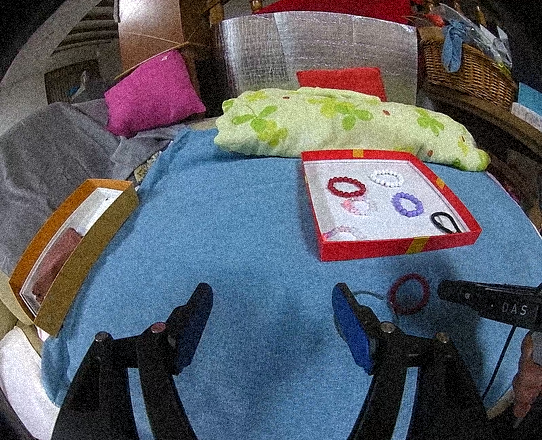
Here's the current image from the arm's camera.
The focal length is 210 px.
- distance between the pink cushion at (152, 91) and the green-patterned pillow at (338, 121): 648 mm.
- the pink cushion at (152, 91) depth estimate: 532 mm.
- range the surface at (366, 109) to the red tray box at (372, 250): 358 mm.
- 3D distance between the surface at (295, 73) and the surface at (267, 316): 1050 mm.
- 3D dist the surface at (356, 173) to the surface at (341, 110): 161 mm.
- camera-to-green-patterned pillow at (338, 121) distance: 394 mm.
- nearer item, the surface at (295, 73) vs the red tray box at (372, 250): The red tray box at (372, 250).
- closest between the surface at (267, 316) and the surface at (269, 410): The surface at (269, 410).
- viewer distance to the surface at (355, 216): 277 mm.
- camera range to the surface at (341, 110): 387 mm.
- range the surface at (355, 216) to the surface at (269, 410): 260 mm.
